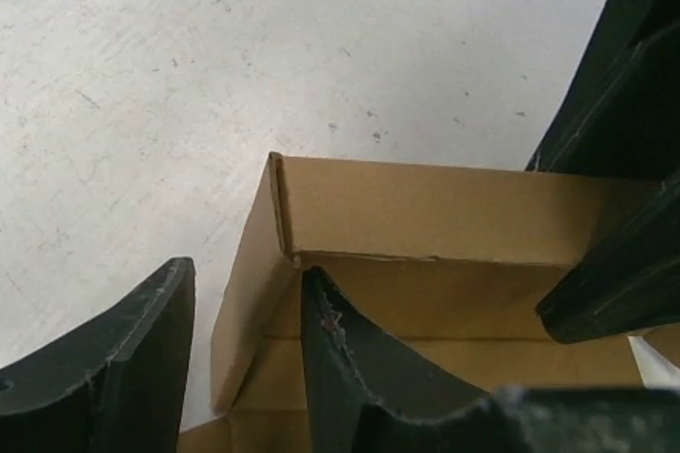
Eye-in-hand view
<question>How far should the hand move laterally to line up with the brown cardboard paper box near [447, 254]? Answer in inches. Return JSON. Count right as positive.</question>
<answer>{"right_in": 1.7}</answer>
